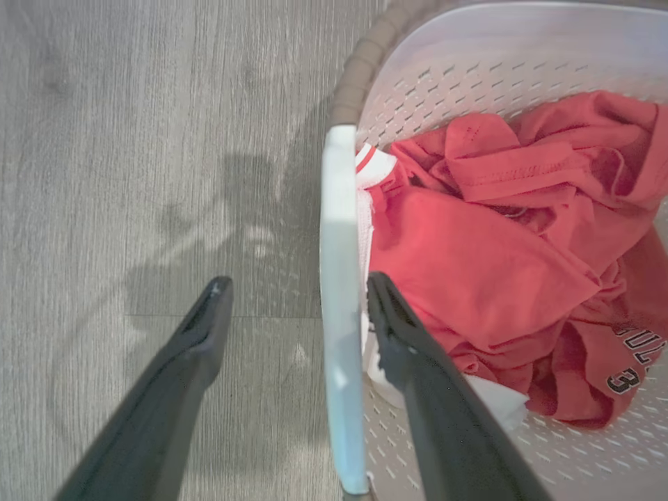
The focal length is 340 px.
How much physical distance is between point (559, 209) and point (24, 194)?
362 millimetres

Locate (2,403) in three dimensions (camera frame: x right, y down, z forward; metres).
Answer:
(-0.245, 0.114, 0.228)

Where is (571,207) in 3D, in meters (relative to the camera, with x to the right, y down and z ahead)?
(0.141, -0.026, 0.209)

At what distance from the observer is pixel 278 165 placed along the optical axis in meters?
0.26

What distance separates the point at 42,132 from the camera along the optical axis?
0.23 metres

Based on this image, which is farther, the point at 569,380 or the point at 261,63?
the point at 261,63

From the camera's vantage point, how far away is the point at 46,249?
0.758 feet

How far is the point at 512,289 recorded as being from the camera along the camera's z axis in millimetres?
212

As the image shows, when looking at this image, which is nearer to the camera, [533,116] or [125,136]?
[533,116]

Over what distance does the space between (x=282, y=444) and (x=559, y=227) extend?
0.25m

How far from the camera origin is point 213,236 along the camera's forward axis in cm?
25.0

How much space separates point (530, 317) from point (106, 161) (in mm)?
307

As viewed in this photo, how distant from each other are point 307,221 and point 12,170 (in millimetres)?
222

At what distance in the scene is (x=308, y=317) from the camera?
0.26 meters

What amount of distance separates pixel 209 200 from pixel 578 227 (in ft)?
0.81

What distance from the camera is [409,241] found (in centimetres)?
20.5

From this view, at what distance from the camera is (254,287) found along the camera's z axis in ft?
0.84

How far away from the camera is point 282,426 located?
0.26m

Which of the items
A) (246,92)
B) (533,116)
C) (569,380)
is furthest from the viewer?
(246,92)

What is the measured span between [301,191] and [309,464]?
0.21 meters

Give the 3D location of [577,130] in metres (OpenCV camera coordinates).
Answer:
(0.139, -0.069, 0.197)

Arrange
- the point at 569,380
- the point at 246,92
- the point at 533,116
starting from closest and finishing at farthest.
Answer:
the point at 533,116 < the point at 569,380 < the point at 246,92

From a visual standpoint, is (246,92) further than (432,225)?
Yes
